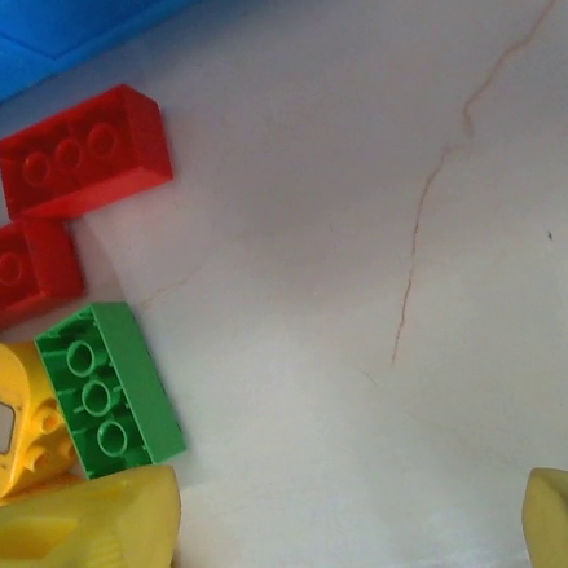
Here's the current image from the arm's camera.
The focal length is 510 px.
Question: After turning this image 90 degrees to the left, is the green lego located at (x=109, y=403) in the top or bottom half? Return JSON.
Answer: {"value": "bottom"}

Question: Does the red lego located at (x=83, y=148) come before or after the image centre in a left-to-right scan? Return JSON.
Answer: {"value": "before"}

Question: Ignoring the half of the frame that the green lego located at (x=109, y=403) is in, which half remains to look at, left or right? Return JSON.
Answer: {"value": "right"}

Question: Scanning the photo from top to bottom, do you reach the red lego located at (x=83, y=148) after the green lego located at (x=109, y=403)? Return JSON.
Answer: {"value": "no"}

